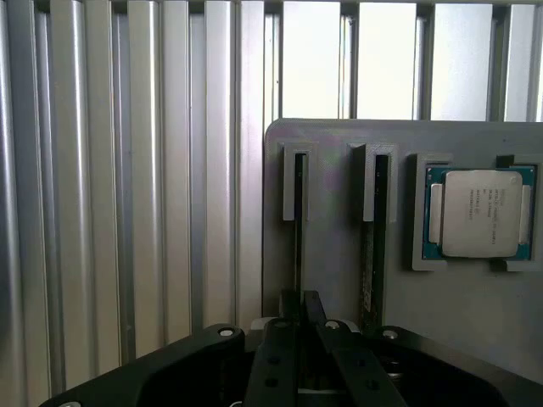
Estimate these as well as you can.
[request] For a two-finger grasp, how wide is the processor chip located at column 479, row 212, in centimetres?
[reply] 3.8 centimeters
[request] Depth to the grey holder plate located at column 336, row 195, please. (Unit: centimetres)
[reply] 17.1 centimeters
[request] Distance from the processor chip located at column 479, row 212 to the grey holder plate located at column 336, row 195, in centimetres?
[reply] 6.8 centimeters
